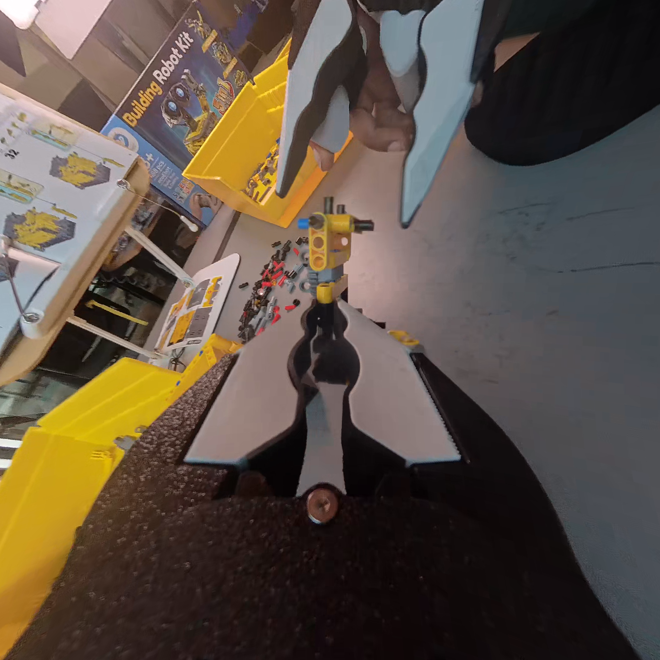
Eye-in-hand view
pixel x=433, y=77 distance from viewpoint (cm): 12.8
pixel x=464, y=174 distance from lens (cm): 23.2
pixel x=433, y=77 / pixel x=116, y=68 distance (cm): 68.5
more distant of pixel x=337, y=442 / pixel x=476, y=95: pixel x=337, y=442
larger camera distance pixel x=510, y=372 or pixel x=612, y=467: pixel x=510, y=372
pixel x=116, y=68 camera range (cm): 50.8
